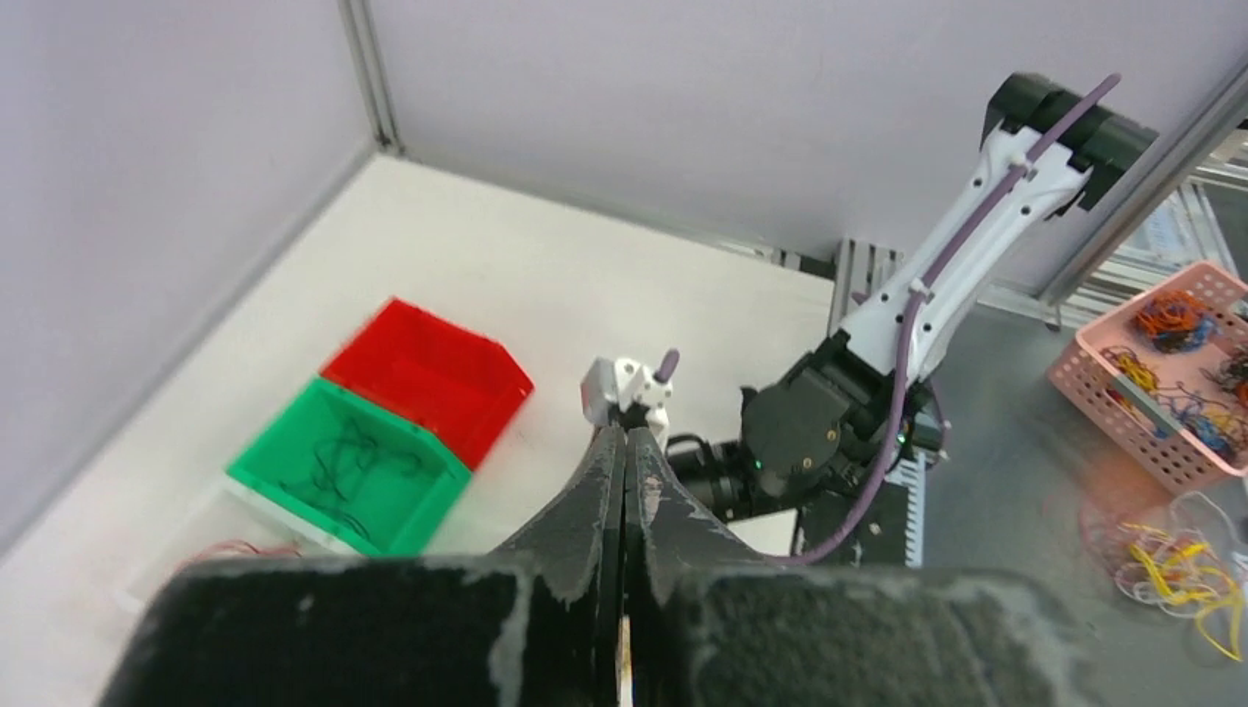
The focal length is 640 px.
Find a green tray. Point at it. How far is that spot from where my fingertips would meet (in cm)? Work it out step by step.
Where the fingertips would meet: at (626, 435), depth ≈ 14.9 cm
Green tray: at (361, 472), depth ≈ 65.3 cm
Ahead = object depth − fingertip depth = 65.3 − 14.9 = 50.4 cm
Right of the fingertips ≈ -28.0 cm
Down from the fingertips ≈ 10.1 cm
Total distance = √(ahead² + right² + down²) = √(50.4² + (-28.0)² + 10.1²) = 58.5 cm
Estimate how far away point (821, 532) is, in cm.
66.4
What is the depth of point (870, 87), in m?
0.748
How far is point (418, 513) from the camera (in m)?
0.591
